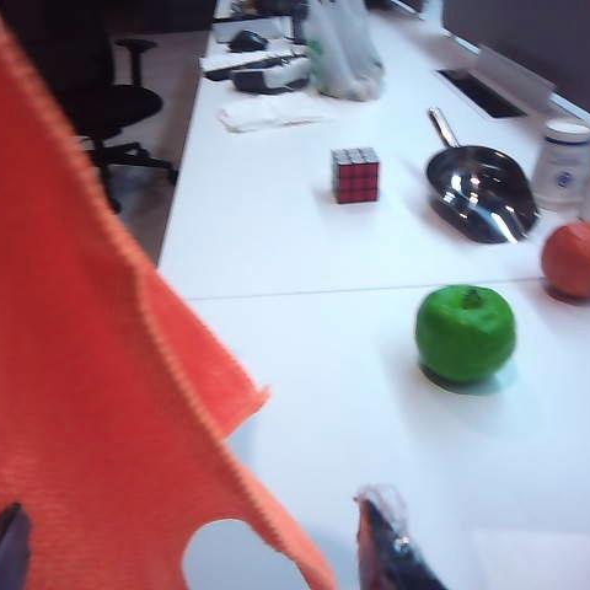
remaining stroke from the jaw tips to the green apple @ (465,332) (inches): 12
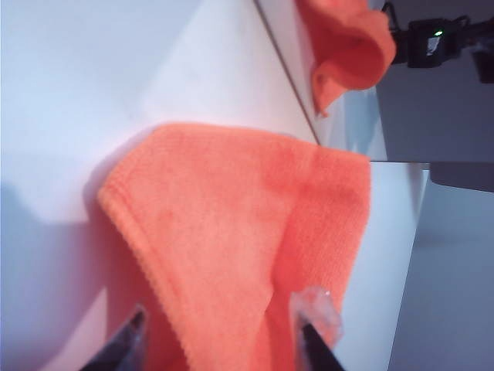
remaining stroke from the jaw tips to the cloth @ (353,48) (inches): 9
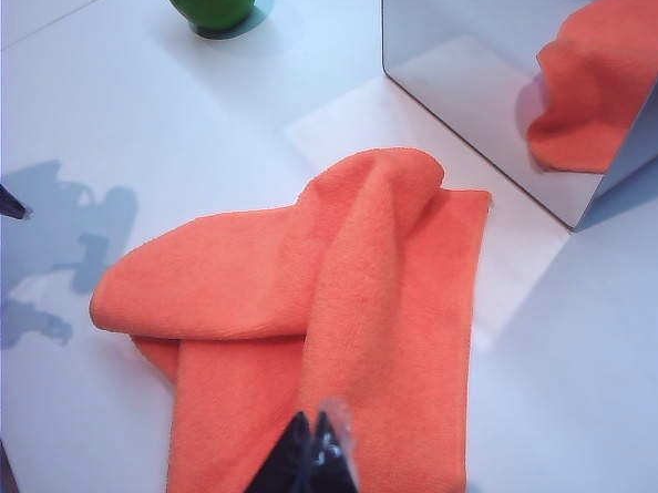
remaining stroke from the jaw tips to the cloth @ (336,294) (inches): 5
